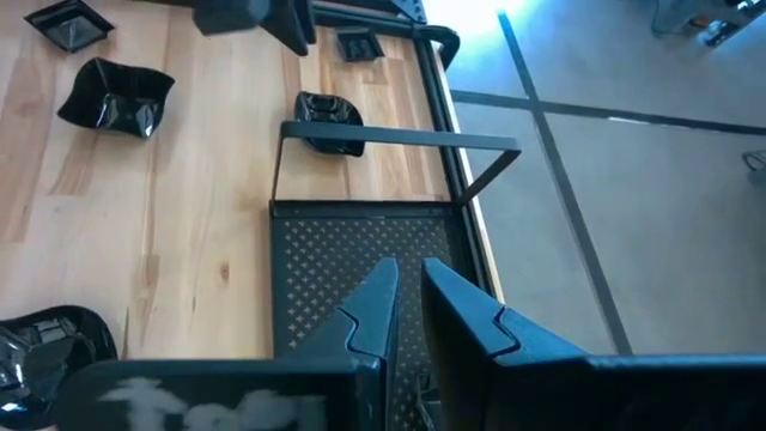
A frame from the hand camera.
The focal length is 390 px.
The square mini plate at (360,48) is roughly 5.9 cm across.
Along the camera's viewing axis, the square mini plate at (360,48) is 57.1 cm out.
From where the picture was taken, the small glossy black wavy-edged dish at (115,102) is about 41.0 cm away.
